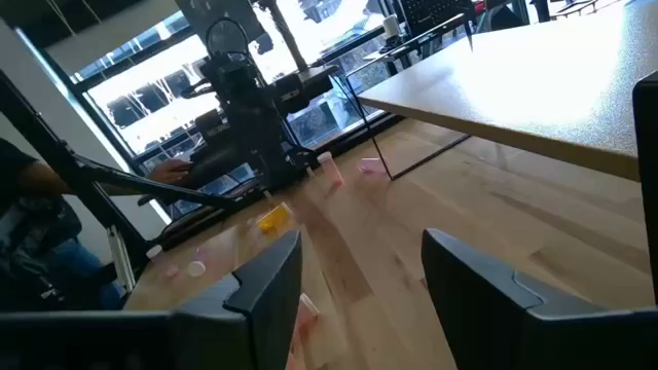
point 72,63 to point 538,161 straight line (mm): 3508
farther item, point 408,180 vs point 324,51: point 324,51
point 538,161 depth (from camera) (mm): 410
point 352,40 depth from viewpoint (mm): 3453
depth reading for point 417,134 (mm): 662
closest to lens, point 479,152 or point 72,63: point 479,152
